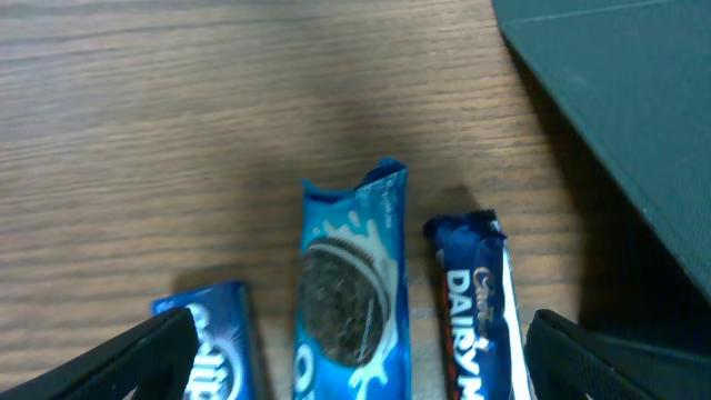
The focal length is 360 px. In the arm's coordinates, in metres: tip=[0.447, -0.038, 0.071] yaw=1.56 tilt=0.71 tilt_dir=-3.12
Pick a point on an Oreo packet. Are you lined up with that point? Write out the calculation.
Oreo packet: at (350, 300)
Going straight down, the gripper lands at: (357, 319)
Gap right in the picture ≈ -0.003 m
Gap up in the picture ≈ 0.006 m
Picture right, in the arm's axes = (cos(yaw), sin(yaw)) = (cos(1.56), sin(1.56)) = (0.011, 1.000)
Picture up, in the arm's axes = (-sin(yaw), cos(yaw)) = (-1.000, 0.011)
Move = gap right × picture right + gap up × picture up = -0.003 × (0.011, 1.000) + 0.006 × (-1.000, 0.011) = (-0.006, -0.003) m
New position = tip + move = (0.447, -0.038) + (-0.006, -0.003) = (0.441, -0.041) m
Distance to move = √((-0.006)² + (-0.003)²) = 0.007 m
Lined up (within 0.02 m)? 0.007 < 0.02, so yes
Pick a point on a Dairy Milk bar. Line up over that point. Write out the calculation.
Dairy Milk bar: at (478, 311)
Going straight down, the gripper lands at: (357, 319)
Gap right in the picture ≈ 0.048 m
Gap up in the picture ≈ 0.003 m
Picture right, in the arm's axes = (cos(yaw), sin(yaw)) = (cos(1.56), sin(1.56)) = (0.011, 1.000)
Picture up, in the arm's axes = (-sin(yaw), cos(yaw)) = (-1.000, 0.011)
Move = gap right × picture right + gap up × picture up = 0.048 × (0.011, 1.000) + 0.003 × (-1.000, 0.011) = (-0.002, 0.048) m
New position = tip + move = (0.447, -0.038) + (-0.002, 0.048) = (0.445, 0.010) m
Distance to move = √((-0.002)² + 0.048²) = 0.048 m
Already lined up (within 0.02 m)? 0.048 ≥ 0.02, so no
